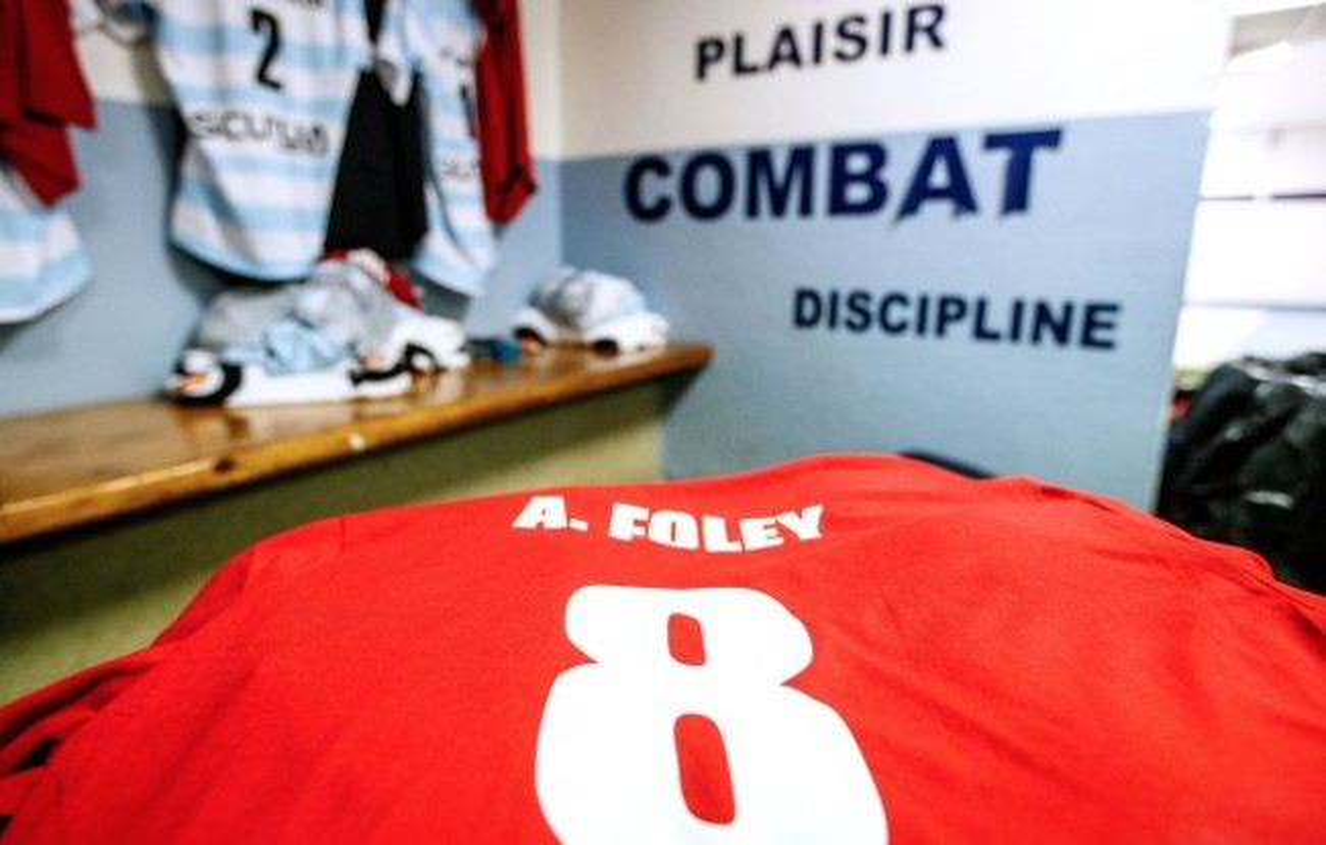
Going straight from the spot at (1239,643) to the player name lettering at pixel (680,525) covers 0.381 m.
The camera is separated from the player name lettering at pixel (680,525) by 0.667 m.
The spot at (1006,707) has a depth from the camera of 0.486 m.
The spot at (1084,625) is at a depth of 0.525 m.
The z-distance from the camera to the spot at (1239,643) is 0.518 m.
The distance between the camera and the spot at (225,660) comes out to 0.497 m.
